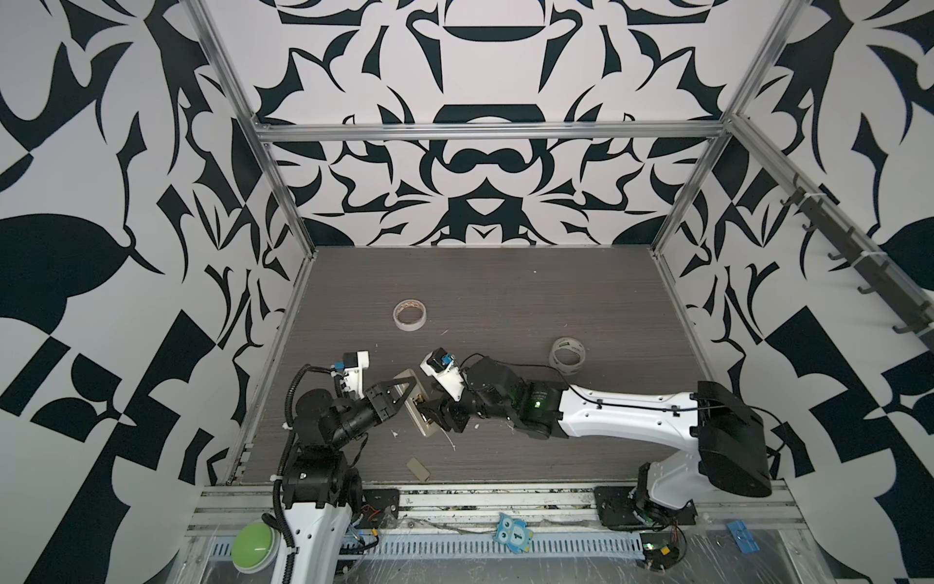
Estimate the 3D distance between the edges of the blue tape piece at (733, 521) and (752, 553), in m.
0.054
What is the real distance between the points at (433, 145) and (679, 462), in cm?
88.3
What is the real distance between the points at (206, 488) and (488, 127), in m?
1.047
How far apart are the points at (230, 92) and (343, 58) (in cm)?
27.7
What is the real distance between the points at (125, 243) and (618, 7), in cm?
101.4
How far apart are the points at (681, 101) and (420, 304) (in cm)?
85.1
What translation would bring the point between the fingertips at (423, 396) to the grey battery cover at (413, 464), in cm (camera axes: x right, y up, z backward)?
-3.4, -17.4, -8.3
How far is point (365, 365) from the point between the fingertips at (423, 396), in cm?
13.1
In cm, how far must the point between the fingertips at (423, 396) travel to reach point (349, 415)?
14.7
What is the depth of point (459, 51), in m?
0.819
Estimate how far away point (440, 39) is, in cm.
79.8
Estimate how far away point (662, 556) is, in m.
0.718
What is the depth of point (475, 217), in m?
1.186
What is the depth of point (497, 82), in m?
0.874
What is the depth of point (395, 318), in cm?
103.0
